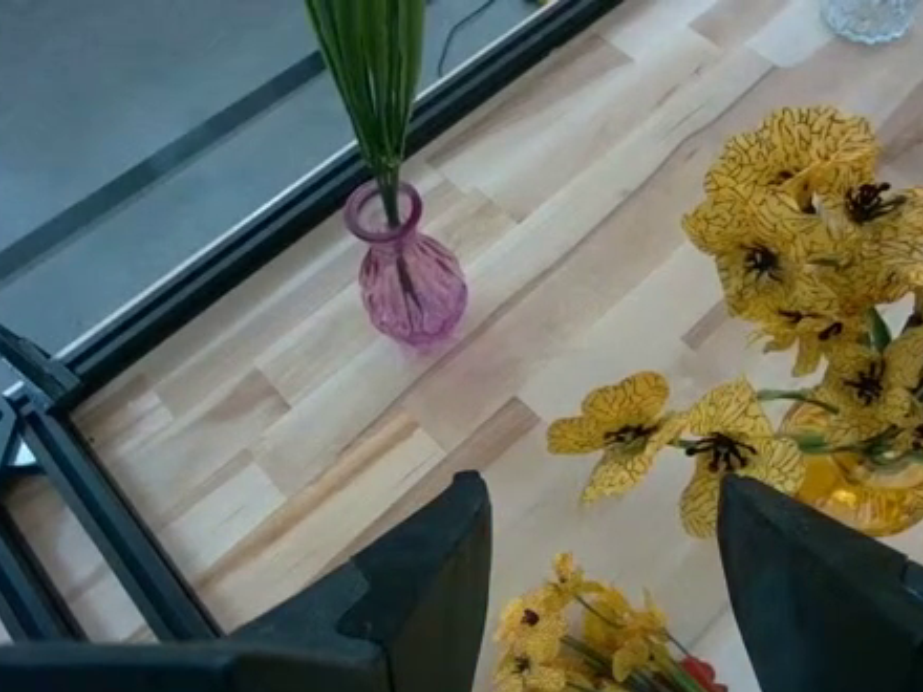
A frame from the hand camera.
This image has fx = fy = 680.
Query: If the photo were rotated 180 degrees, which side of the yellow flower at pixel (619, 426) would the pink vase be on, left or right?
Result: Right.
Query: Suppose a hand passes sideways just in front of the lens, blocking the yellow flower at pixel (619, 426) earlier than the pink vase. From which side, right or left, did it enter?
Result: Right.
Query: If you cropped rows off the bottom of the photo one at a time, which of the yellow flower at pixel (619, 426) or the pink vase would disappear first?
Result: The yellow flower.
